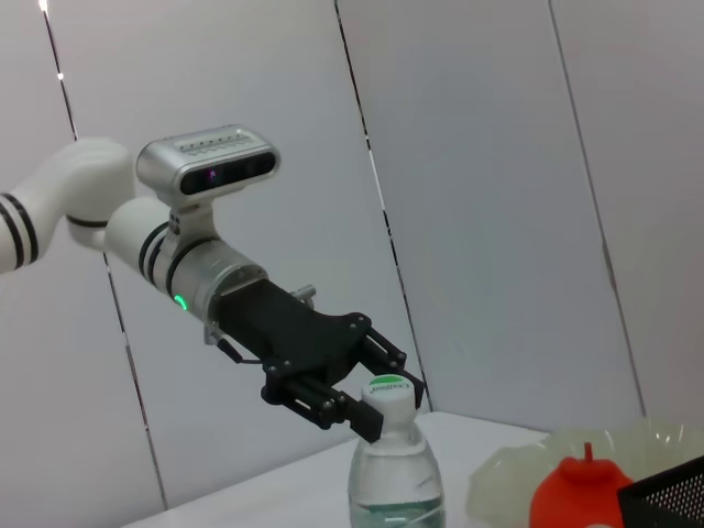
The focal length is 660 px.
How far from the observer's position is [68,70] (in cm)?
84.1

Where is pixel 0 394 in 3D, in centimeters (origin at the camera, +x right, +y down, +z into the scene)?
(-41.9, 15.0, 78.5)

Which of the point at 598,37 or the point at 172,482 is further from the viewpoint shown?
the point at 172,482

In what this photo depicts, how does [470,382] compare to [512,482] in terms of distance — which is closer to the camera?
[512,482]

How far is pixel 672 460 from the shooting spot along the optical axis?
1.845 ft

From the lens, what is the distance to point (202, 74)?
2.981ft

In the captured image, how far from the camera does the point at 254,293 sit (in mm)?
456

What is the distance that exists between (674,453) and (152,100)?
727mm

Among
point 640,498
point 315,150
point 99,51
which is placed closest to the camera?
point 640,498

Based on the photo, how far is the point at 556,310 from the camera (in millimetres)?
735

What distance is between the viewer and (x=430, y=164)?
2.881 feet

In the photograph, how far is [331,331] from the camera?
43.6 centimetres

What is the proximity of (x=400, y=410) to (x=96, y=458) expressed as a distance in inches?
22.31

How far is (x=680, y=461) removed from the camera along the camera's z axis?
55.9cm

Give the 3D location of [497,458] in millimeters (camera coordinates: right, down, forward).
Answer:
(119, 166, 578)

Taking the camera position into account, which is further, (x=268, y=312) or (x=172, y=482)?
(x=172, y=482)

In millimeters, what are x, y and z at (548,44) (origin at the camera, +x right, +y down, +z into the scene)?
(186, -218, 662)

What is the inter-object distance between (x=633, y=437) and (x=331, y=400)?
1.087ft

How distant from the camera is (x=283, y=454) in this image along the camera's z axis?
0.93 meters

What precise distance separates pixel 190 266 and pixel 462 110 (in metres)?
0.45

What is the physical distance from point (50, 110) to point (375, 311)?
0.51 meters

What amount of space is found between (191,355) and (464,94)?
48.2 centimetres

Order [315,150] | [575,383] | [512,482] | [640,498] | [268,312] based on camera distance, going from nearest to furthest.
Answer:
[640,498]
[268,312]
[512,482]
[575,383]
[315,150]
